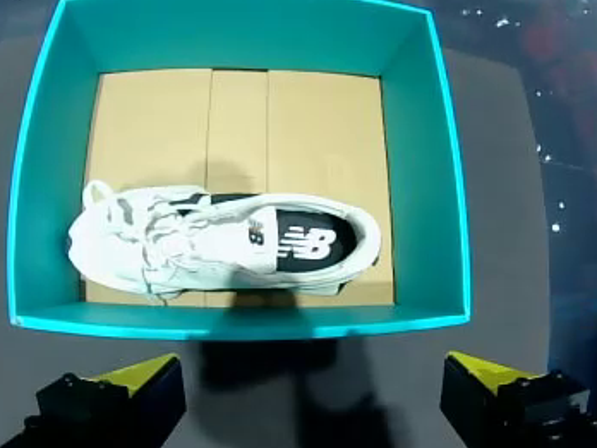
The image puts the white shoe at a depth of 28 centimetres.
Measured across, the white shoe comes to 8 centimetres.
